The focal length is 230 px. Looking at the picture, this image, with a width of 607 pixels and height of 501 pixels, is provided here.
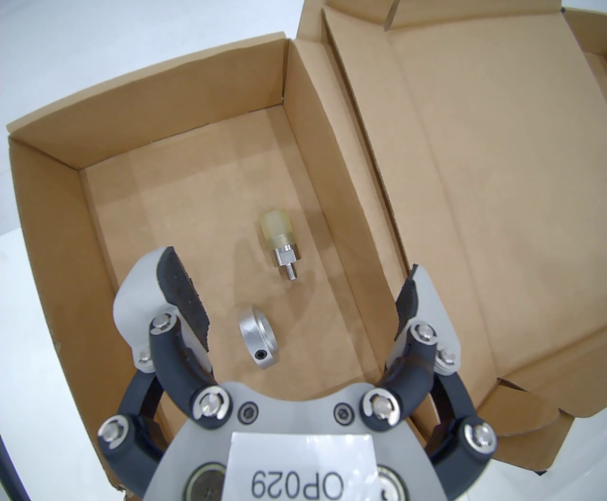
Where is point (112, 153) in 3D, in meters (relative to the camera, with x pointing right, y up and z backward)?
(-0.164, 0.091, -0.193)

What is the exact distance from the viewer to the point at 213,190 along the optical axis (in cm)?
20.6

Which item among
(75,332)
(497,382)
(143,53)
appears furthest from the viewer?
(143,53)

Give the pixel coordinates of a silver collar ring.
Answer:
(259, 337)

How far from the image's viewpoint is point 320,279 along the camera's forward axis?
210 mm

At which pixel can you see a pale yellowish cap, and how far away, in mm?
[279,236], 189 mm

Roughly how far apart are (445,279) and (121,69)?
33.6 cm

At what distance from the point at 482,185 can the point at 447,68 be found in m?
0.102

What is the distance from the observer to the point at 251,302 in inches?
8.02

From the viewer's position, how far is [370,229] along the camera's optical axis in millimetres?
148

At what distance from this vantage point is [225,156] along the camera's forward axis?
208 millimetres

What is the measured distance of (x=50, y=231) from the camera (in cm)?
15.1

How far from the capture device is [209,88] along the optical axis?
17.0 centimetres

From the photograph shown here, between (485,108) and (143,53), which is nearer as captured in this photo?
(485,108)

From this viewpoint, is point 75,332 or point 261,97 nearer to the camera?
point 75,332

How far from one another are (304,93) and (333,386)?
0.809 feet

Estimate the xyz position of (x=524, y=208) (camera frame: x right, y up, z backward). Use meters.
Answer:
(0.186, 0.038, -0.173)

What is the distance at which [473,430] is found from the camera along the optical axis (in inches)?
2.45

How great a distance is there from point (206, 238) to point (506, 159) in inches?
10.28
